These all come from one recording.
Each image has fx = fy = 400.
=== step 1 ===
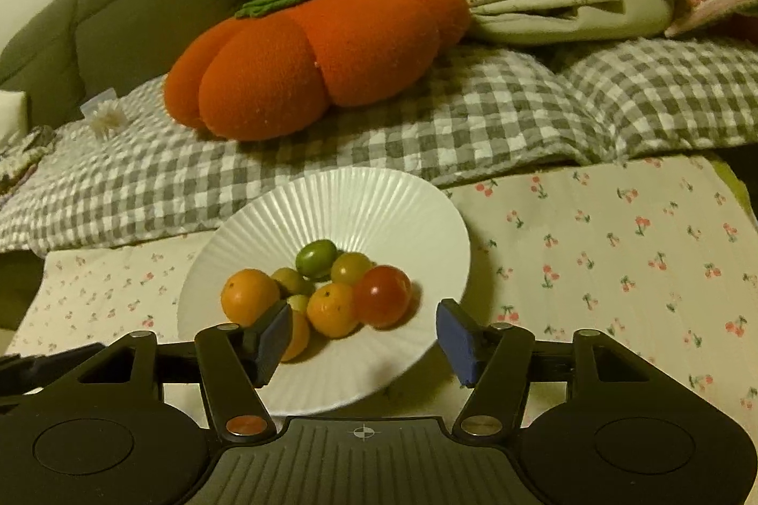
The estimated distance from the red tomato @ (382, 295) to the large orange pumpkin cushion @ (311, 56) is 21 cm.
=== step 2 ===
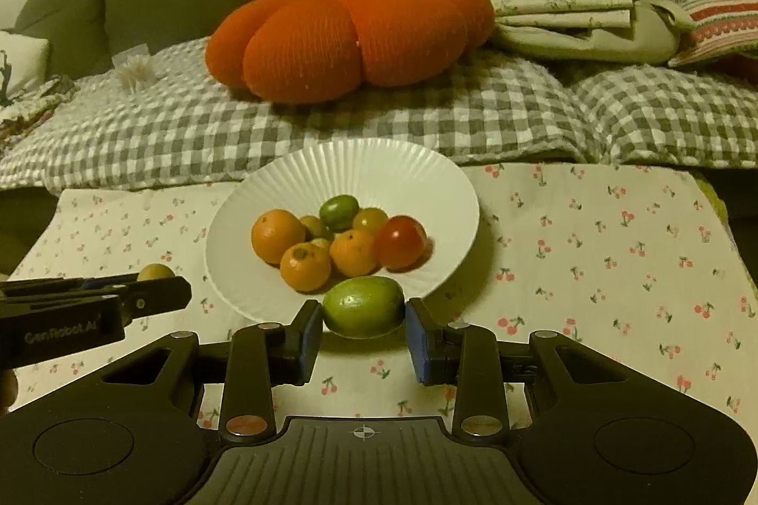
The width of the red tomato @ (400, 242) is 4 cm.
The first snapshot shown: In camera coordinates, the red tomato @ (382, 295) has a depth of 22 cm.
